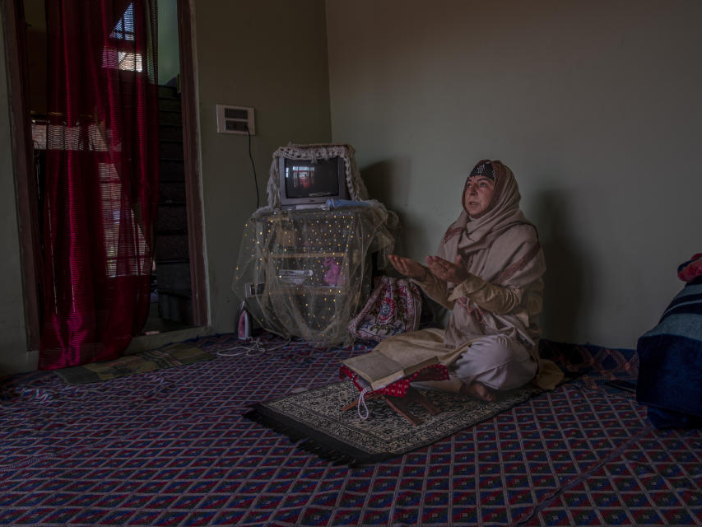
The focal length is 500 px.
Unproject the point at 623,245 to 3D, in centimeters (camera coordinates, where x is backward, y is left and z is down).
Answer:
(-246, -137, -9)

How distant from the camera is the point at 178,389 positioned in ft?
8.55

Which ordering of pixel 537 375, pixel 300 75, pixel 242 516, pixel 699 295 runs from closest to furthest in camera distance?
1. pixel 242 516
2. pixel 699 295
3. pixel 537 375
4. pixel 300 75

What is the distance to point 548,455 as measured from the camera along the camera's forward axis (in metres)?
1.66

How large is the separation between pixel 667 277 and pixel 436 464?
1506 mm

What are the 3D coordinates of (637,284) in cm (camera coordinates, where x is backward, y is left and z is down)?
(-242, -141, 10)

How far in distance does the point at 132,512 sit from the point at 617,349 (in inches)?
89.2

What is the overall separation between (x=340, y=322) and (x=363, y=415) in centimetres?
117

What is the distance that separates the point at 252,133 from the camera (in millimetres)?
3976

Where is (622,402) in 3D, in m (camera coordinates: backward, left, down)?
(-2.11, -1.17, 0.60)

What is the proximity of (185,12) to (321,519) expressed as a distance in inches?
144

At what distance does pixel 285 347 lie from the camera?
343 centimetres

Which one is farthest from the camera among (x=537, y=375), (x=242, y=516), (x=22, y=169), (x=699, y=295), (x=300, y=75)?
(x=300, y=75)

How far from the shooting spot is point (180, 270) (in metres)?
4.71

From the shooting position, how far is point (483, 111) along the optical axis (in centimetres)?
307

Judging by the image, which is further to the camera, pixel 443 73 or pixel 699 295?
pixel 443 73

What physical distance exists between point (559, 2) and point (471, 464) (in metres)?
2.40

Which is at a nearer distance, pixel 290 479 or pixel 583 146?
pixel 290 479

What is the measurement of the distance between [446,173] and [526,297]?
1.26 m

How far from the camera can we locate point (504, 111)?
2958mm

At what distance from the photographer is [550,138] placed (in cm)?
273

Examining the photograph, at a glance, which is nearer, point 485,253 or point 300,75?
point 485,253

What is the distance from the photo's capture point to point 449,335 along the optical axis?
2529mm
